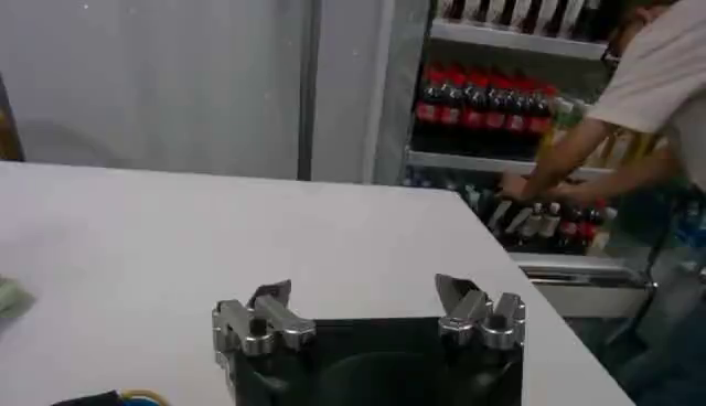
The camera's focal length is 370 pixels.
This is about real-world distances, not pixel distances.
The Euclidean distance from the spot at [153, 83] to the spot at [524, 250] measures 160 centimetres.
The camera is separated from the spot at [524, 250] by 129 centimetres.
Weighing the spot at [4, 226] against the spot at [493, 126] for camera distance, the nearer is the spot at [4, 226].
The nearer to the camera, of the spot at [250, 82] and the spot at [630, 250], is the spot at [630, 250].
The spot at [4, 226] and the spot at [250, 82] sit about 124 centimetres from each other.
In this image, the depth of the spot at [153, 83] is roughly 151 centimetres.
